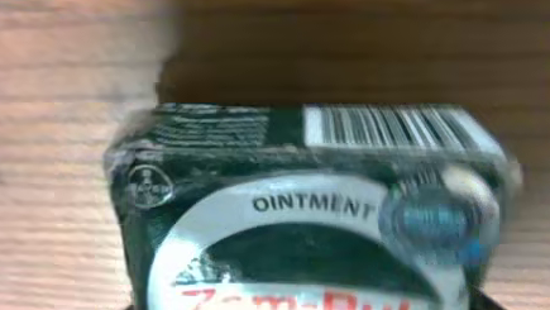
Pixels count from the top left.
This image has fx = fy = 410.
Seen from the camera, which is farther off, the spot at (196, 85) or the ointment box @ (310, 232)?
the spot at (196, 85)
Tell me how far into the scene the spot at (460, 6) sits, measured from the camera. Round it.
7 cm
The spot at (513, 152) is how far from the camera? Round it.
8 cm
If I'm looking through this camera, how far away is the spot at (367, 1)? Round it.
7 cm
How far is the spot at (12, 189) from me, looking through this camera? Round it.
10 cm
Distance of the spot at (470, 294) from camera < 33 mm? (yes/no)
no
